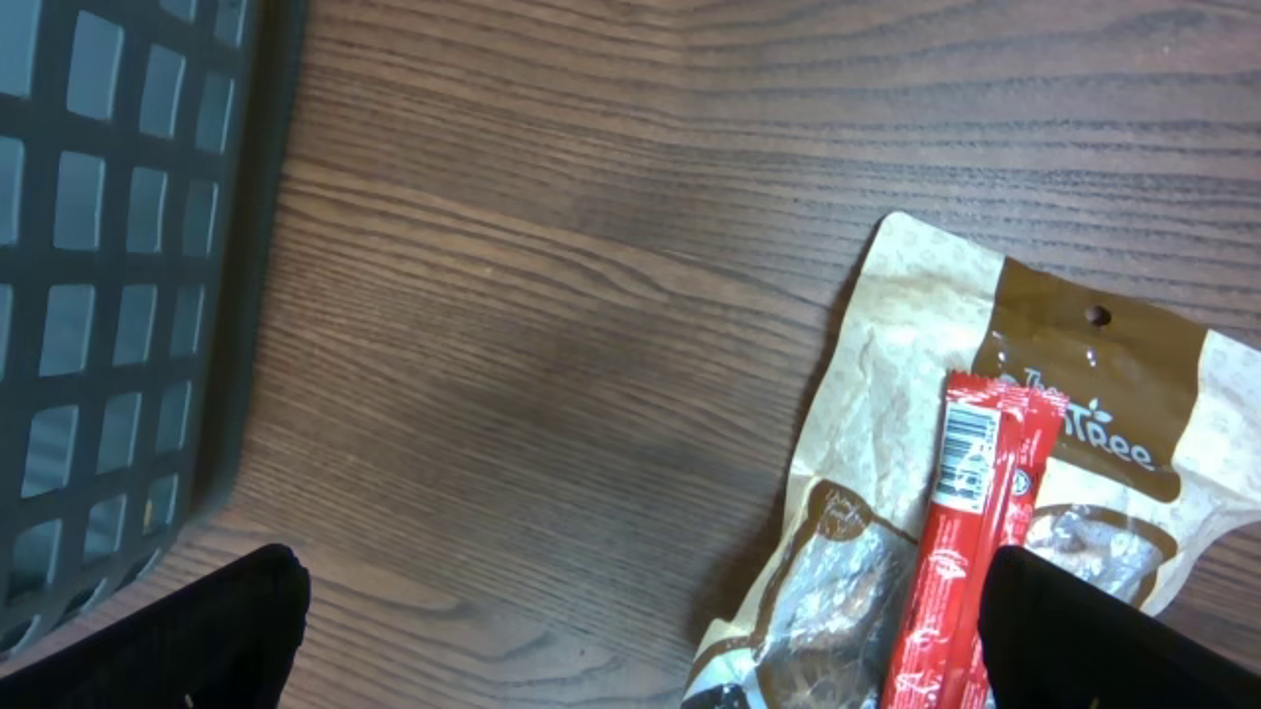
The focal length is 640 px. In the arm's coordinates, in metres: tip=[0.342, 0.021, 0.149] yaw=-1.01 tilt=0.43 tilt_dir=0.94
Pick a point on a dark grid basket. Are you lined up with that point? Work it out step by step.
Dark grid basket: at (146, 81)
Going straight down, the gripper lands at: (697, 420)
Error right in the picture ~ -0.157 m
Error up in the picture ~ 0.108 m
Picture right, in the arm's axes = (cos(yaw), sin(yaw)) = (cos(-1.01), sin(-1.01)) = (0.532, -0.847)
Picture up, in the arm's axes = (-sin(yaw), cos(yaw)) = (0.847, 0.532)
Move = error right * picture right + error up * picture up = -0.157 * (0.532, -0.847) + 0.108 * (0.847, 0.532) = (0.008, 0.190) m
Target = tip + move = (0.342, 0.021) + (0.008, 0.190) = (0.350, 0.211) m
Distance to move = sqrt(0.008**2 + 0.190**2) = 0.190 m
Lined up (within 0.02 m)? 0.190 >= 0.02, so no
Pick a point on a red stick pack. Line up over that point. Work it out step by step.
Red stick pack: at (999, 430)
Going straight down, the gripper lands at: (697, 420)
Error right in the picture ~ 0.097 m
Error up in the picture ~ 0.006 m
Picture right, in the arm's axes = (cos(yaw), sin(yaw)) = (cos(-1.01), sin(-1.01)) = (0.532, -0.847)
Picture up, in the arm's axes = (-sin(yaw), cos(yaw)) = (0.847, 0.532)
Move = error right * picture right + error up * picture up = 0.097 * (0.532, -0.847) + 0.006 * (0.847, 0.532) = (0.057, -0.079) m
Target = tip + move = (0.342, 0.021) + (0.057, -0.079) = (0.399, -0.058) m
Distance to move = sqrt(0.057**2 + (-0.079)**2) = 0.097 m
Lined up to begin with (within 0.02 m)? 0.097 >= 0.02, so no
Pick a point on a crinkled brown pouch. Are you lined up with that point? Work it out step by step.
Crinkled brown pouch: at (1153, 471)
Going straight down, the gripper lands at: (697, 420)
Error right in the picture ~ 0.149 m
Error up in the picture ~ -0.007 m
Picture right, in the arm's axes = (cos(yaw), sin(yaw)) = (cos(-1.01), sin(-1.01)) = (0.532, -0.847)
Picture up, in the arm's axes = (-sin(yaw), cos(yaw)) = (0.847, 0.532)
Move = error right * picture right + error up * picture up = 0.149 * (0.532, -0.847) + (-0.007) * (0.847, 0.532) = (0.073, -0.130) m
Target = tip + move = (0.342, 0.021) + (0.073, -0.130) = (0.415, -0.109) m
Distance to move = sqrt(0.073**2 + (-0.130)**2) = 0.149 m
Lined up (within 0.02 m)? 0.149 >= 0.02, so no
